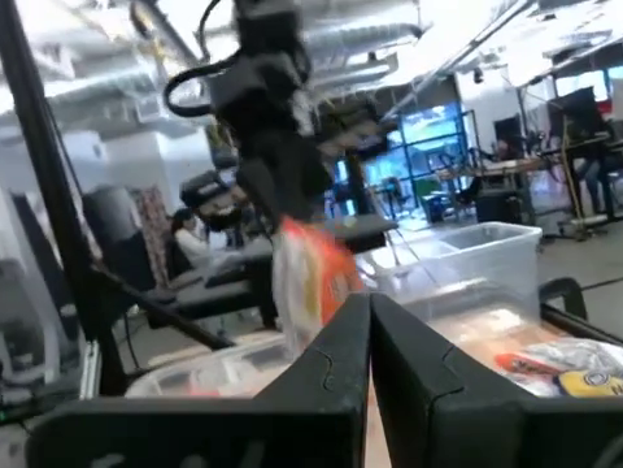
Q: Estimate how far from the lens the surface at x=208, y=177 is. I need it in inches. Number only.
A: 14.2
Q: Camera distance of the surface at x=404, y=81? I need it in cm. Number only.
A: 570.7
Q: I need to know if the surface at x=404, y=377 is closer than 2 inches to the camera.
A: No.
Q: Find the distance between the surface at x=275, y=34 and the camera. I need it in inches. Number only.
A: 14.0
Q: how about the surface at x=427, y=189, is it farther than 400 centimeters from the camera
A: Yes.
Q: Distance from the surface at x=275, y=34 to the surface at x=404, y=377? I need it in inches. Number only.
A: 13.6
